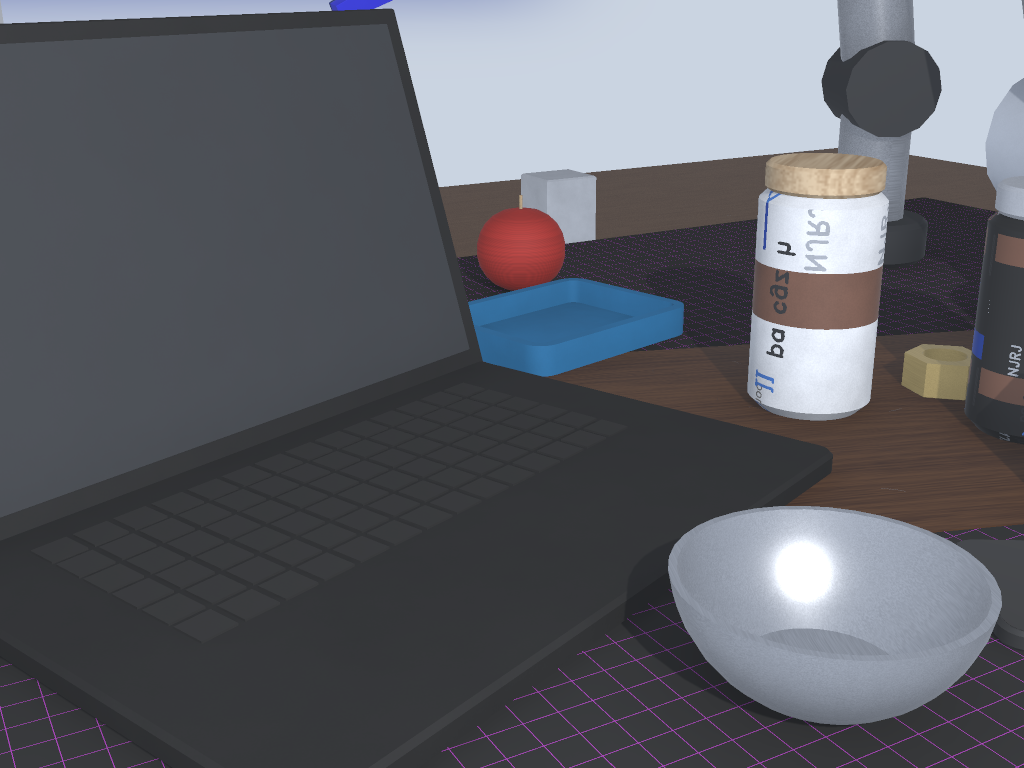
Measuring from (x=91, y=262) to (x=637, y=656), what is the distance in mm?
296

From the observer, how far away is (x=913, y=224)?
0.976 meters

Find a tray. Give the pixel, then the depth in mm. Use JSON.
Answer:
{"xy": [568, 317], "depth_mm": 834}

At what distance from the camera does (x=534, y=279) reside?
894mm

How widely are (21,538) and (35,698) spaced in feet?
0.345

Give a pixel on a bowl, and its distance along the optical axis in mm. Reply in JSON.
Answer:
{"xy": [832, 608], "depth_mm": 439}

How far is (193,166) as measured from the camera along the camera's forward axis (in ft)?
1.891

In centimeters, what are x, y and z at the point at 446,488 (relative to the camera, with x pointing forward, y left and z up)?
(53.5, 2.9, -4.7)

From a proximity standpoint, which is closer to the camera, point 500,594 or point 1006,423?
point 500,594

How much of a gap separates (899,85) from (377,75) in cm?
46.6

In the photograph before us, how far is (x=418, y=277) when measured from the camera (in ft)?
2.233

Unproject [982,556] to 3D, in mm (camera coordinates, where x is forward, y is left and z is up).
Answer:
(481, -189, -69)

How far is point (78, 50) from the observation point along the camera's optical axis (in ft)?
1.763

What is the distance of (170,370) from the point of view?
557 mm

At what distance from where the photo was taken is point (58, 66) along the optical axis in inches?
20.84

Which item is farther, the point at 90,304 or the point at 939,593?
the point at 90,304

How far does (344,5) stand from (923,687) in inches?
28.25

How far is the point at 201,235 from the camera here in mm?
576

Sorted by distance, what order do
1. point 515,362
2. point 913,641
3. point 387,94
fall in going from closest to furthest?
point 913,641
point 387,94
point 515,362
